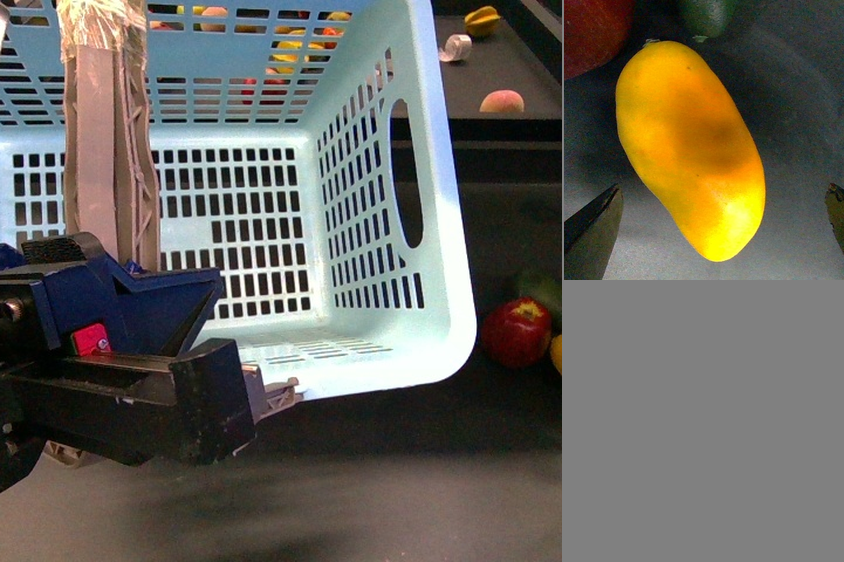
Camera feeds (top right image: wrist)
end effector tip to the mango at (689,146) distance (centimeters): 2.1
